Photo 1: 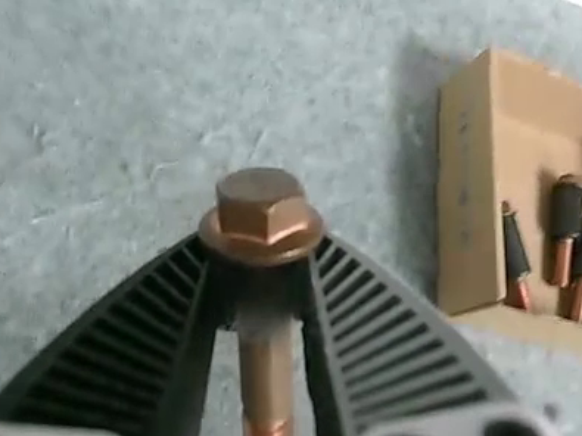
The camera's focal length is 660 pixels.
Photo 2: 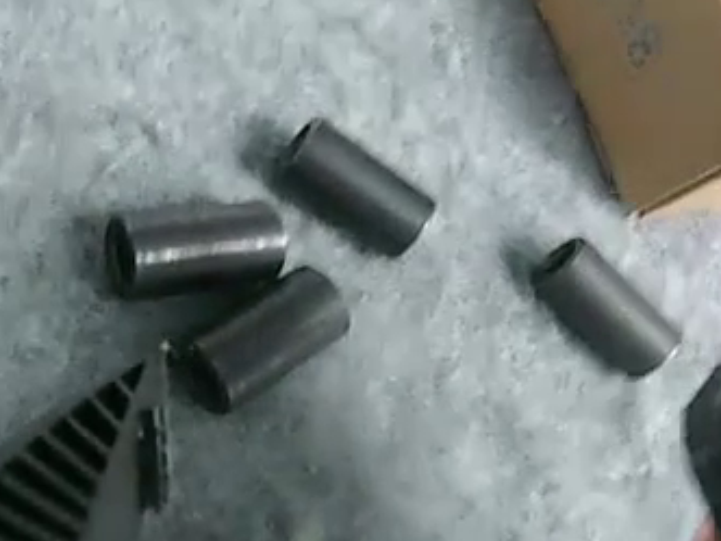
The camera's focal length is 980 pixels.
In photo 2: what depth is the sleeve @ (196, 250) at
196 millimetres
